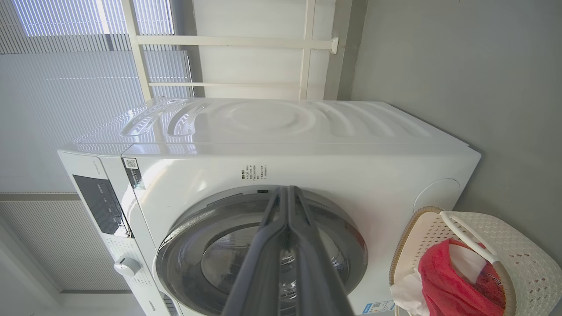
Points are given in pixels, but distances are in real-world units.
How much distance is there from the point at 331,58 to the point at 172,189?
3.223 feet

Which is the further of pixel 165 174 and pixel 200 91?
pixel 200 91

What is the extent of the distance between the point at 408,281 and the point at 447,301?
0.152m

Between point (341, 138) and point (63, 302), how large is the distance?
2610 millimetres

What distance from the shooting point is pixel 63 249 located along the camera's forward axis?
148.6 centimetres

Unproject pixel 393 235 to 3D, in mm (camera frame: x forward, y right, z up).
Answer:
(491, 263, -177)

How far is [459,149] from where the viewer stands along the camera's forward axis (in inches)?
15.68

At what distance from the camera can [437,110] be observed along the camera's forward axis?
0.537 metres

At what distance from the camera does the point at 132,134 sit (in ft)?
1.349

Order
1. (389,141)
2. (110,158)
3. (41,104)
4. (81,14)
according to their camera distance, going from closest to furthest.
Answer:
1. (110,158)
2. (389,141)
3. (81,14)
4. (41,104)

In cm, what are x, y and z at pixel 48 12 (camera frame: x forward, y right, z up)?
(87.1, -102.9, 65.6)

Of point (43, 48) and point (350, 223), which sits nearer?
point (350, 223)

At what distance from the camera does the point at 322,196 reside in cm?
39.1

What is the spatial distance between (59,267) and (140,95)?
1626 mm

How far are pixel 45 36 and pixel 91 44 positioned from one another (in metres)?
0.216

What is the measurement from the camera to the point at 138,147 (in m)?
0.370

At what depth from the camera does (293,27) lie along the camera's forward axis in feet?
3.262

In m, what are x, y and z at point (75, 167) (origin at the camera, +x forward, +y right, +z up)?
(0.358, -0.353, -0.015)

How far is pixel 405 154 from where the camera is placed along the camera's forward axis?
37.9 cm

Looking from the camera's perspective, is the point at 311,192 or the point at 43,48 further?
the point at 43,48

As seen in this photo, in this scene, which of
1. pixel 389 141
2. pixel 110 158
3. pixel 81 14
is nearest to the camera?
pixel 110 158

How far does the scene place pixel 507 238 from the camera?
0.299 metres

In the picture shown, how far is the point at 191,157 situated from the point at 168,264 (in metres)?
0.233
